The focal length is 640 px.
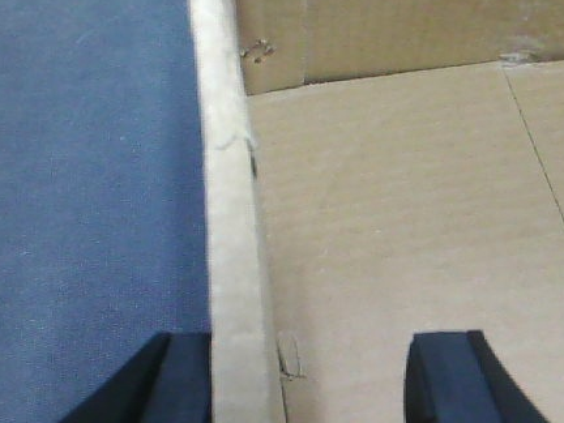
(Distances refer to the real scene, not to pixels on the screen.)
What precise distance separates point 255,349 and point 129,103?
403mm

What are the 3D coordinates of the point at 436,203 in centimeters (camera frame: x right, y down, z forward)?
(7.5, -0.4, 30.8)

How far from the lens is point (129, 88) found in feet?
1.55

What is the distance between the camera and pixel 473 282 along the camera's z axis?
292 mm

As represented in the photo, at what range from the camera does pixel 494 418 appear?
0.08 metres

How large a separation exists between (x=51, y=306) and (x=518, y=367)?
0.31m

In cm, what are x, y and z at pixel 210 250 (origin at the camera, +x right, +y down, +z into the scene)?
(-1.0, 0.6, 9.4)

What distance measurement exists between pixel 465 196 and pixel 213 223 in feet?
0.77

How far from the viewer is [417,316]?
0.937ft

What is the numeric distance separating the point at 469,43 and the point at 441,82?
0.97 inches

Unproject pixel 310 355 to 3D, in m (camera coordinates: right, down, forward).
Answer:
(0.012, 0.062, 0.278)

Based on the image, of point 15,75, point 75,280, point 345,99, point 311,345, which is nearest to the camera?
point 311,345

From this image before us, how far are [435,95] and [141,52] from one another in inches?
9.36

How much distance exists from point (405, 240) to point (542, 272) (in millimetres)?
63

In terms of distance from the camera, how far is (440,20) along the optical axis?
312 millimetres

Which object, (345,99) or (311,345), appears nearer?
(311,345)

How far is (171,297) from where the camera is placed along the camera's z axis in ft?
1.22

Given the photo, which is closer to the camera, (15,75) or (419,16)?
(419,16)

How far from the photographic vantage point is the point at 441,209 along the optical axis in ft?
1.01

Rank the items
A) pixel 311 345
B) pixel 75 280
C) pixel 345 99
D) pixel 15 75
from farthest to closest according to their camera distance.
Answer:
pixel 15 75, pixel 75 280, pixel 345 99, pixel 311 345

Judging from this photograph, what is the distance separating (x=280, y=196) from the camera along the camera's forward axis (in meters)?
0.32

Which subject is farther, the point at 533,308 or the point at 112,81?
the point at 112,81

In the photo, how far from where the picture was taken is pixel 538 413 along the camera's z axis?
0.275 ft
